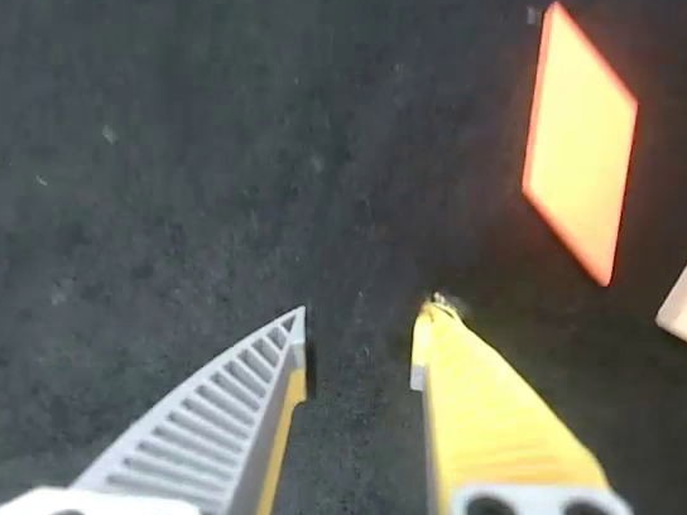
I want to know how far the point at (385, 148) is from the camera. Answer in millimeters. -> 157 mm
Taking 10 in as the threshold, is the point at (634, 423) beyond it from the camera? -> no
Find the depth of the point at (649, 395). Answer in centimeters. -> 16.4 cm
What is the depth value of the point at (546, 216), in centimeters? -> 15.3 cm
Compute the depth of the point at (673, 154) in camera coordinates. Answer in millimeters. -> 153 mm
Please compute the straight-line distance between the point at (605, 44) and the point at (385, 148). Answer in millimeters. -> 63 mm
